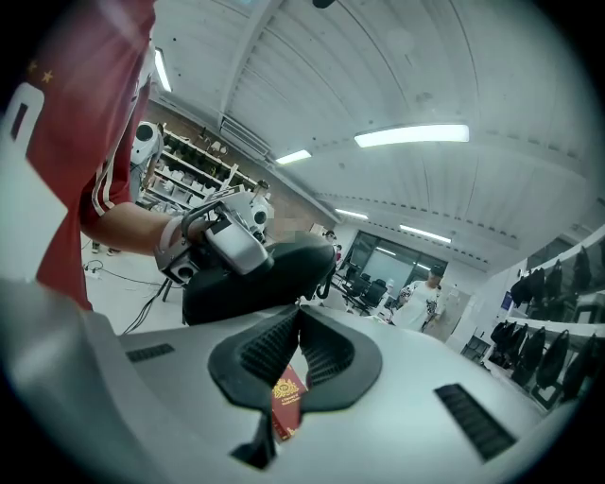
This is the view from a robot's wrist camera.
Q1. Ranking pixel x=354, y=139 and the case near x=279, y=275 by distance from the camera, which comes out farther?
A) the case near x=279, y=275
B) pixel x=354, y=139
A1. B

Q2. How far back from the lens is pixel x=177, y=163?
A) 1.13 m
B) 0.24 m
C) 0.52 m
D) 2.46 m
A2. D

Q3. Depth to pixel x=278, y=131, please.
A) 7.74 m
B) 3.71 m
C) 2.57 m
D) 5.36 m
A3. C

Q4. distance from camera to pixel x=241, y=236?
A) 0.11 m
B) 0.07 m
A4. A

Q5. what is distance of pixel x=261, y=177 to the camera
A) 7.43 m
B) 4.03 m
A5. B

